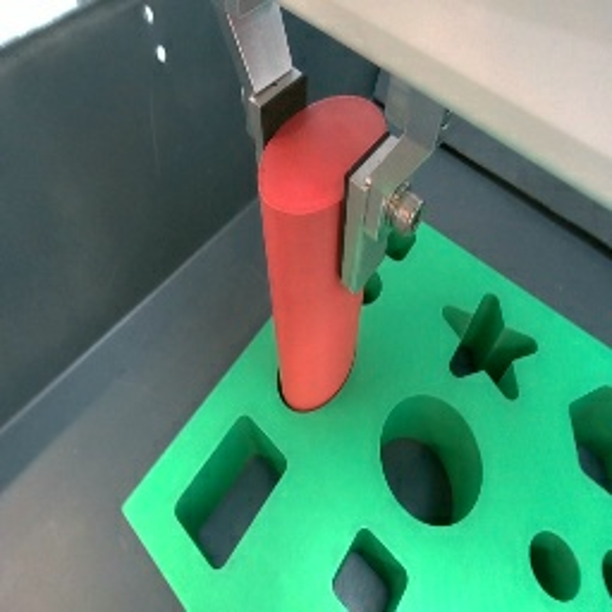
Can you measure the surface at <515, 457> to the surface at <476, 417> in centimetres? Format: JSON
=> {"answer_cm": 2.3}
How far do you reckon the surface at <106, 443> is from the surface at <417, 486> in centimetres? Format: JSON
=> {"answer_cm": 21.1}
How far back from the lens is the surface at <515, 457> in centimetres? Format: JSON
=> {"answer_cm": 19.5}
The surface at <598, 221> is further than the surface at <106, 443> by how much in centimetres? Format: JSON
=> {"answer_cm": 5.6}
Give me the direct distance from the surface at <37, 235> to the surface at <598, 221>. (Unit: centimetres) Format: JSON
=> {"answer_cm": 43.0}
